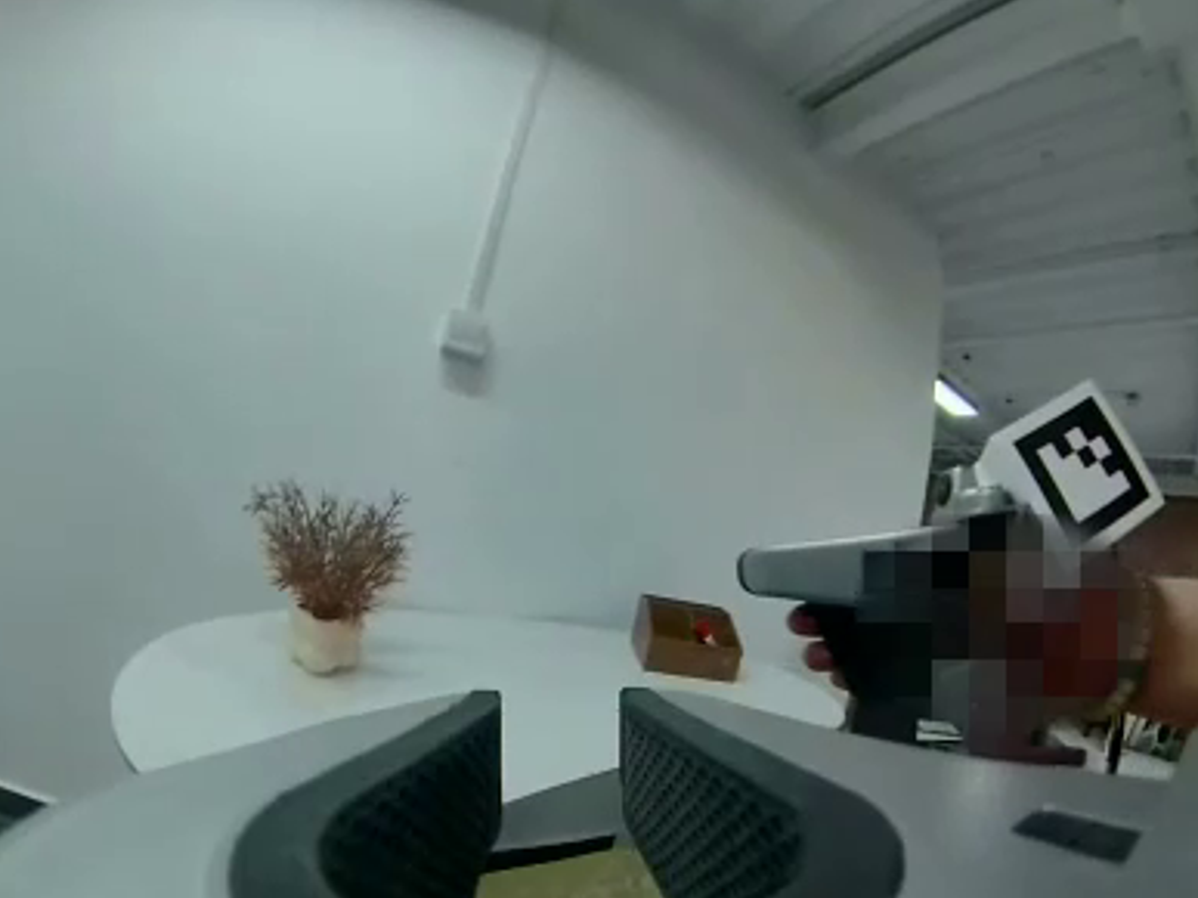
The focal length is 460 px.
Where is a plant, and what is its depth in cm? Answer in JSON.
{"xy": [335, 552], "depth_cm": 57.0}
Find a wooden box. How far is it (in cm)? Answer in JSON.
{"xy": [688, 642], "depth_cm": 85.4}
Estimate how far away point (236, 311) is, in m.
0.78
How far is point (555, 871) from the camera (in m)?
0.65
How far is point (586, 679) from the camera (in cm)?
77.2
